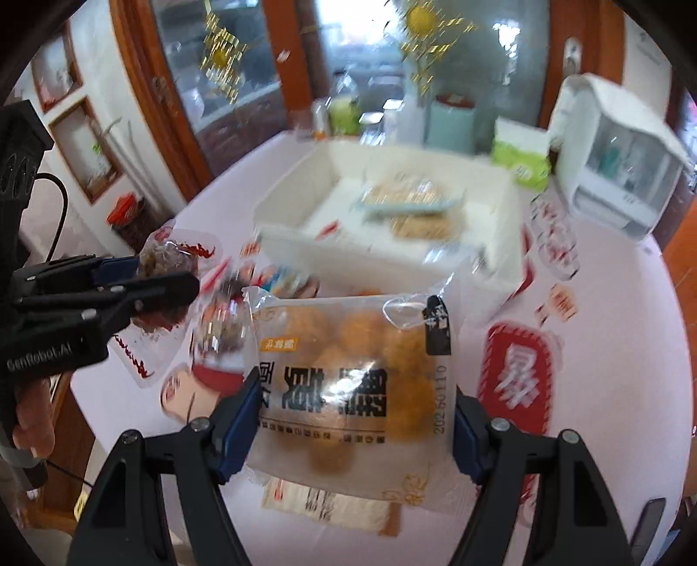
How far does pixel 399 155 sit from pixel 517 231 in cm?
22.8

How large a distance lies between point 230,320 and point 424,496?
0.28 metres

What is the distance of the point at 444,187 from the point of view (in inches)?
15.15

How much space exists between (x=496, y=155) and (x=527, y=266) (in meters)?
0.26

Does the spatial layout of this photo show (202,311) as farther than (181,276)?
Yes

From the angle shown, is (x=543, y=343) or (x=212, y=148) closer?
(x=543, y=343)

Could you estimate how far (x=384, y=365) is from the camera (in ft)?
0.27

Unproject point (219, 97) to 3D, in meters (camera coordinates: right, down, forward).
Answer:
(-0.486, -0.757, 0.690)

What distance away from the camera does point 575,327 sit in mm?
254

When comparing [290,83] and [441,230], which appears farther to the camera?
[290,83]

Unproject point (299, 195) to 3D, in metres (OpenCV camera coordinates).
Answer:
(-0.075, -0.157, 0.375)

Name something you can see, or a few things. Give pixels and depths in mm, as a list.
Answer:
- pale pack [322,500]: 185 mm
- bin [379,261]: 247 mm

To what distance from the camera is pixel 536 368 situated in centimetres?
23.8

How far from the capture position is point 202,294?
347 mm

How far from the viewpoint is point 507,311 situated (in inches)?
11.11

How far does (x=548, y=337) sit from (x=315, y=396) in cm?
30.4

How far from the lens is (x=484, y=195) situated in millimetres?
362

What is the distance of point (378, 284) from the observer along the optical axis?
28.4 centimetres
